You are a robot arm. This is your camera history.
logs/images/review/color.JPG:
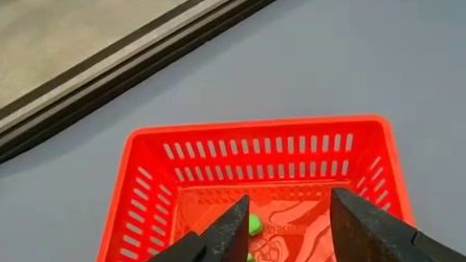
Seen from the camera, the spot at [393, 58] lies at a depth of 296 mm.
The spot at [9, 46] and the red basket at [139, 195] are 1770 mm apart.
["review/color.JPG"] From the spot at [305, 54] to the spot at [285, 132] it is 137 mm.
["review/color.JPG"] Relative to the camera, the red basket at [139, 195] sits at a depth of 213 mm.
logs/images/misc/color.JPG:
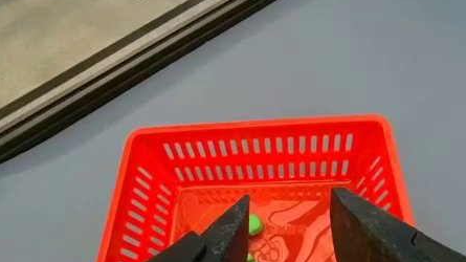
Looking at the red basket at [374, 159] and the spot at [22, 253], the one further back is the spot at [22, 253].
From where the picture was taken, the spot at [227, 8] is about 361 mm away.
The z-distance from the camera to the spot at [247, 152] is 222 mm.
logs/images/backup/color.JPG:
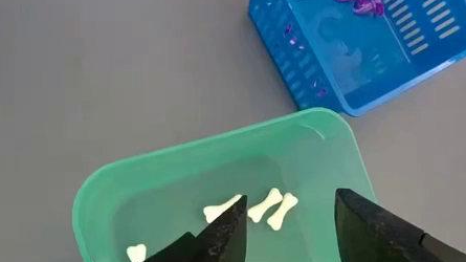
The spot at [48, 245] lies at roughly 172 mm from the camera.
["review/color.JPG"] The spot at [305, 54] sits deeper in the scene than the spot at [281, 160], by 91 mm.
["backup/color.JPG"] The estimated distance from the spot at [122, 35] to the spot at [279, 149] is 119 mm.
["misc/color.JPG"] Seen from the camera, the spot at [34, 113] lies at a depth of 316 mm.
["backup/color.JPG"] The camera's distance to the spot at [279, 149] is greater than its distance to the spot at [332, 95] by 32 mm.
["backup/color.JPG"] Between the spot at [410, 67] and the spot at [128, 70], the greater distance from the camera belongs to the spot at [410, 67].
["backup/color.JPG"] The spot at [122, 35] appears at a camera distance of 212 mm.
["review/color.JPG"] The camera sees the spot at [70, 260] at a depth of 236 mm.
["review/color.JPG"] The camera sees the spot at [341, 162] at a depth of 221 mm.
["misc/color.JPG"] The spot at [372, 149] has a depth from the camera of 198 mm.
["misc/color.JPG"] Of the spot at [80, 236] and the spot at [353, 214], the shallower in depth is the spot at [353, 214].
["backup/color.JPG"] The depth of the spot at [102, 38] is 207 mm.
